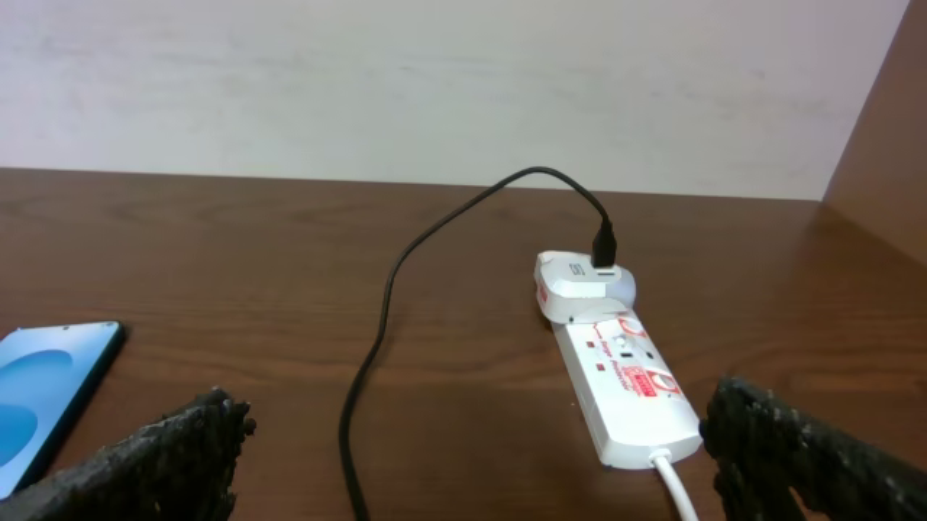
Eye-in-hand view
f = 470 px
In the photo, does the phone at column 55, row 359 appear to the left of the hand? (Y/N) Y
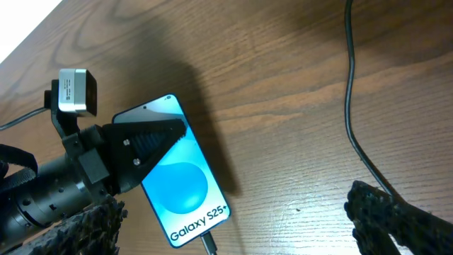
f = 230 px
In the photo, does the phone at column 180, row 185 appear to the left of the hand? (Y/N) Y
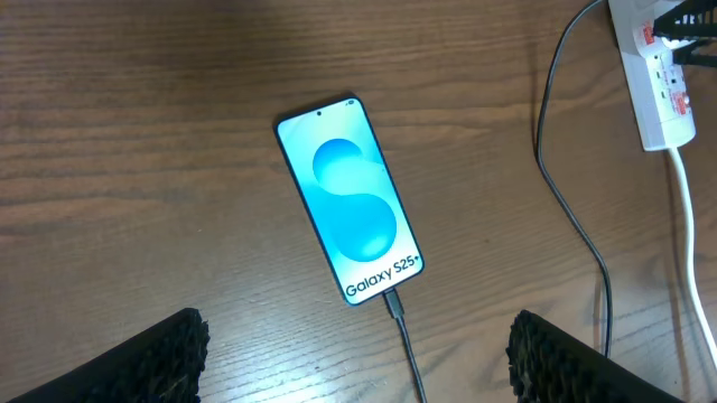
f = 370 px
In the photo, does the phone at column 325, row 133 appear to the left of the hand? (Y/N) Y
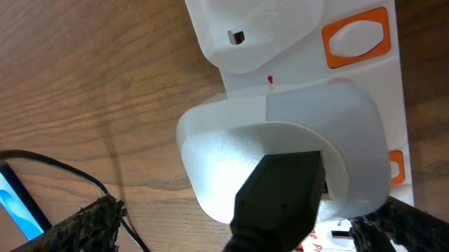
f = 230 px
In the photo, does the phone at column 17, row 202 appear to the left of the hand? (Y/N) Y
